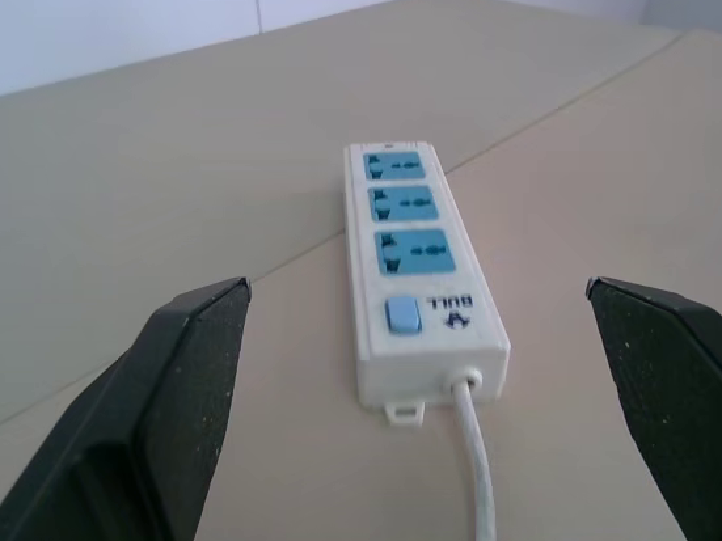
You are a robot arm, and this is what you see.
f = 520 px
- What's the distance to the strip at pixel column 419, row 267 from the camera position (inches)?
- 8.8 in
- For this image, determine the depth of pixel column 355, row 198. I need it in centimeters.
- 26.7 cm
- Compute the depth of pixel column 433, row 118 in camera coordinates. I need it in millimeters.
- 428 mm
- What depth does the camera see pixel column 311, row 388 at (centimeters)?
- 22.1 cm
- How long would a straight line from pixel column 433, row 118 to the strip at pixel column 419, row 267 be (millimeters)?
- 243 mm
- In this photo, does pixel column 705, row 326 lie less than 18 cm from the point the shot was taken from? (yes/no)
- yes
